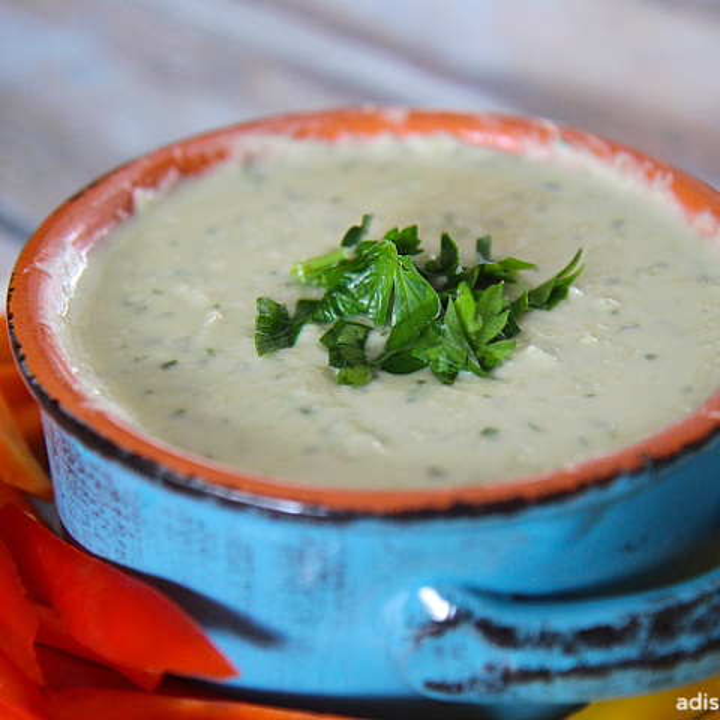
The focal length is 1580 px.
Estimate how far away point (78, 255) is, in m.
0.28
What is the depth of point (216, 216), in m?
0.30
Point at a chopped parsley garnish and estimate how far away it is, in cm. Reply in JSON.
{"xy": [408, 305], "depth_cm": 25.4}
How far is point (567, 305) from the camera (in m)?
0.27
